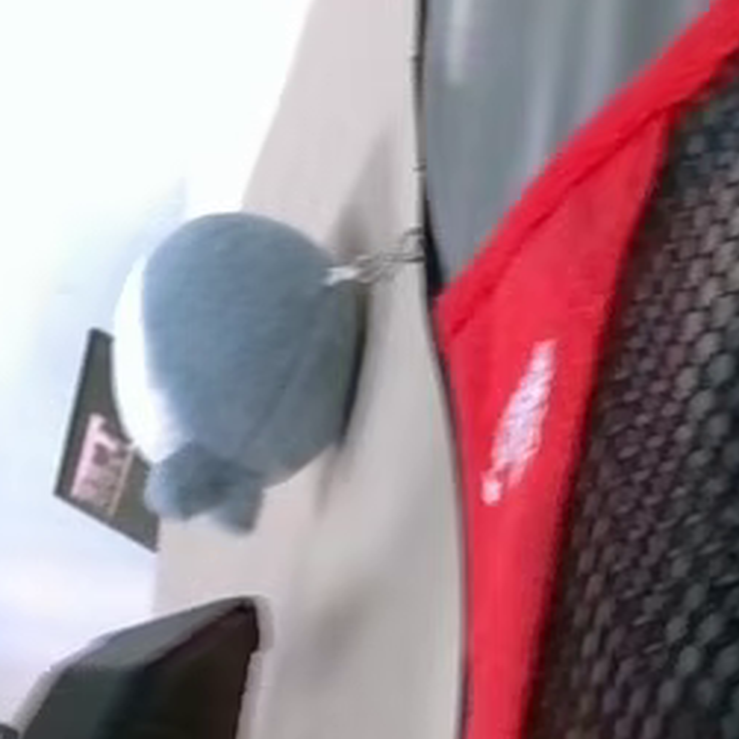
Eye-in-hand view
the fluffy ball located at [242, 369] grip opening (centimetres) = 7.1
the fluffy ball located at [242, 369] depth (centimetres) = 32.3
